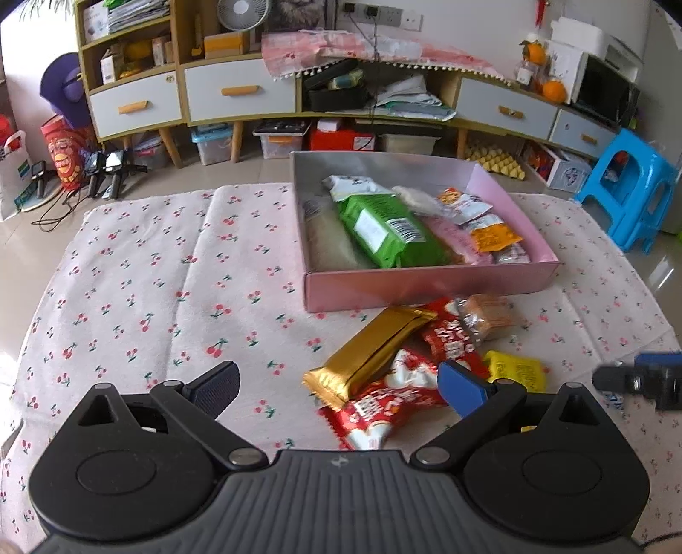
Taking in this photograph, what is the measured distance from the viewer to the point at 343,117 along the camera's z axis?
1.001 m

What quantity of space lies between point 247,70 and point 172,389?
3.353 feet

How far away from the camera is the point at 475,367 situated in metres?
0.214

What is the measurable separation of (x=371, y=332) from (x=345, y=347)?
0.023m

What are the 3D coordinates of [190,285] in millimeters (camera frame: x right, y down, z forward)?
(-132, -3, 265)

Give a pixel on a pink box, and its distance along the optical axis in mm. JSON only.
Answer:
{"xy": [426, 292], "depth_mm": 254}

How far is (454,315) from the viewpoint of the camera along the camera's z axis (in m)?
0.242

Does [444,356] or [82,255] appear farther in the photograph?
[82,255]

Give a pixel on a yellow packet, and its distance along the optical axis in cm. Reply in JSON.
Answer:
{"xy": [518, 369], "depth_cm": 21.0}

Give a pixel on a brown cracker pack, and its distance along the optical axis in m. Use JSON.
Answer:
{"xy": [486, 315], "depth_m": 0.235}

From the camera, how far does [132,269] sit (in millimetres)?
275

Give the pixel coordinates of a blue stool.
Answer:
[635, 192]

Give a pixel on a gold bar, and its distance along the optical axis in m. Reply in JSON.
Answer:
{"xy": [371, 354], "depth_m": 0.209}

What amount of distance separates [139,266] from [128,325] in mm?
74

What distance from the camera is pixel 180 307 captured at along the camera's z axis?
0.249 metres

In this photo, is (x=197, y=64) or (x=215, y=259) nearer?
(x=215, y=259)

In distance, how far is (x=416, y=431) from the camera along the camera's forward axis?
0.193 m

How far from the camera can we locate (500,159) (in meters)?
1.175

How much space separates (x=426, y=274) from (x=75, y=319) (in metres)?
0.324

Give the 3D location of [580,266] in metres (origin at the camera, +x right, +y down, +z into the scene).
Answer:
(0.321, -0.030, 0.327)

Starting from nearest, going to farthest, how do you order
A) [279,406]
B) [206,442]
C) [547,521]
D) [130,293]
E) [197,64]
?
[547,521] < [206,442] < [279,406] < [130,293] < [197,64]

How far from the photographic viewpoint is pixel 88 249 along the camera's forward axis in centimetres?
28.7

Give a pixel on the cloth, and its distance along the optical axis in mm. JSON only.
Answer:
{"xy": [171, 277], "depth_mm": 270}
